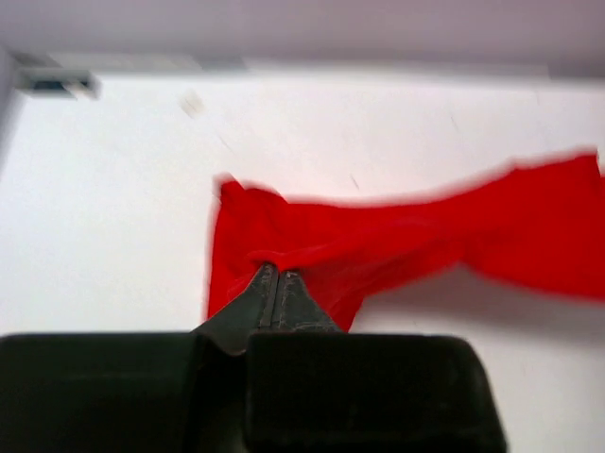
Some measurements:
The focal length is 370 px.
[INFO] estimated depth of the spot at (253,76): 55.7 cm
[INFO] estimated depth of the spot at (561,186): 44.8 cm
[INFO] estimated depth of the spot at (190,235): 48.5 cm
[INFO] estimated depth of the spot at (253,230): 47.6 cm
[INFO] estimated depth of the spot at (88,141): 53.1 cm
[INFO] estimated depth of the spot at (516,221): 42.8 cm
